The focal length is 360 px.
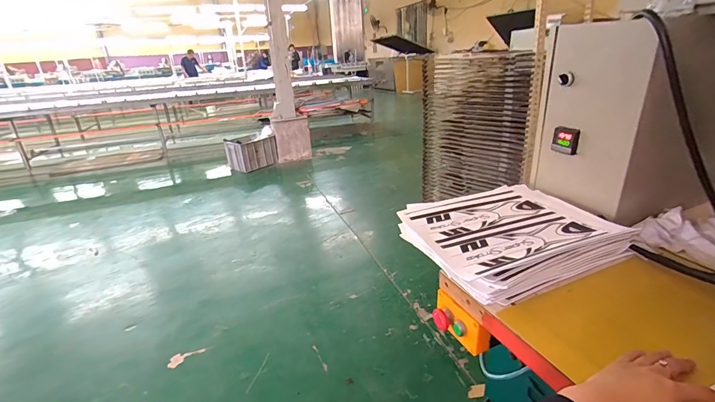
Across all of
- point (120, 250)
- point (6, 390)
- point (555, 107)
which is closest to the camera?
point (555, 107)

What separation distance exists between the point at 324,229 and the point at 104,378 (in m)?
1.440

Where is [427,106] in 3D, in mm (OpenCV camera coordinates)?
(396, -540, 2069)

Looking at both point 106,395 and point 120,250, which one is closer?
point 106,395

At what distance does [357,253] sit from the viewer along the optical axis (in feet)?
7.261

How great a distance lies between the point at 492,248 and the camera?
61.1 centimetres

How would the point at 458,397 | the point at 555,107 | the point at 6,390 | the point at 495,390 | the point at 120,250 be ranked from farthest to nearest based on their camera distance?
the point at 120,250, the point at 6,390, the point at 458,397, the point at 495,390, the point at 555,107

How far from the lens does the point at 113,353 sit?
1.633 meters

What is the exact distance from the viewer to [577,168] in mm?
765

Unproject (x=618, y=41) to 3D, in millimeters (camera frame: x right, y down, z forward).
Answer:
(468, -285, 653)

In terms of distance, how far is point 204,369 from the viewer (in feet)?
4.886

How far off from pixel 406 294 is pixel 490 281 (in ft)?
4.494

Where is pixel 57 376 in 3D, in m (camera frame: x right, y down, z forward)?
(-1.264, 0.739, 1.534)

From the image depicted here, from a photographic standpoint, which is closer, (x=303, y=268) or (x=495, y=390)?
(x=495, y=390)

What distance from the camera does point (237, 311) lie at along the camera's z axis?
5.918 ft

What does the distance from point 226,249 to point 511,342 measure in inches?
83.59

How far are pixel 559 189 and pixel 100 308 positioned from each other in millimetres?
2203

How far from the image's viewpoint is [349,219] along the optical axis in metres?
2.744

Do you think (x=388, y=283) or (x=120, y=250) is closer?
(x=388, y=283)

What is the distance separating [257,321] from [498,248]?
4.676ft

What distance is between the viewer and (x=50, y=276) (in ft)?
7.334

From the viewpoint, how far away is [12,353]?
66.28 inches

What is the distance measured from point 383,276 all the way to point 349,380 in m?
0.662
